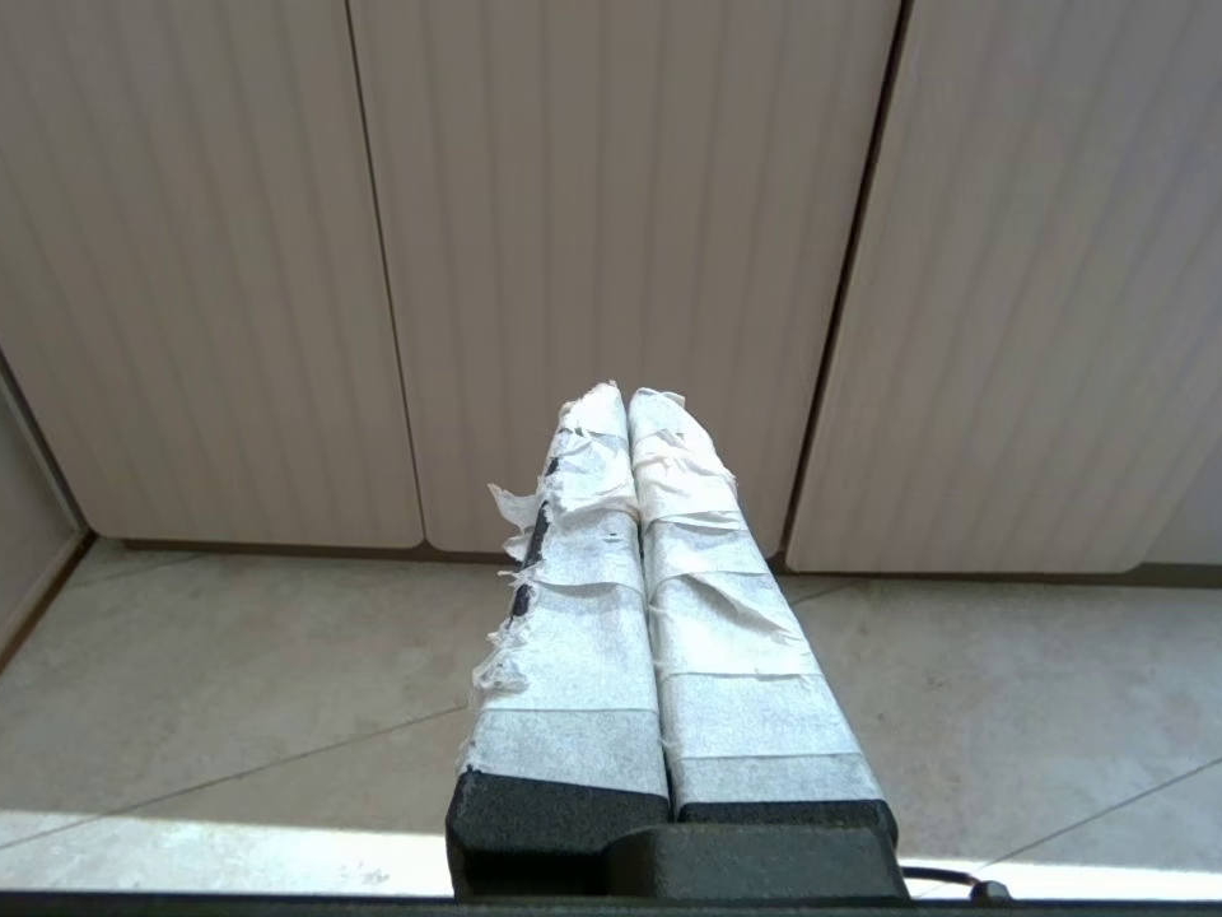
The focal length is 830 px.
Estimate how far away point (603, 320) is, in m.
0.803
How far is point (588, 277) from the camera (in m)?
0.775
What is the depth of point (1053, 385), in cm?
82.5
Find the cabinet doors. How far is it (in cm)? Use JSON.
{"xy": [620, 255], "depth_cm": 75.9}
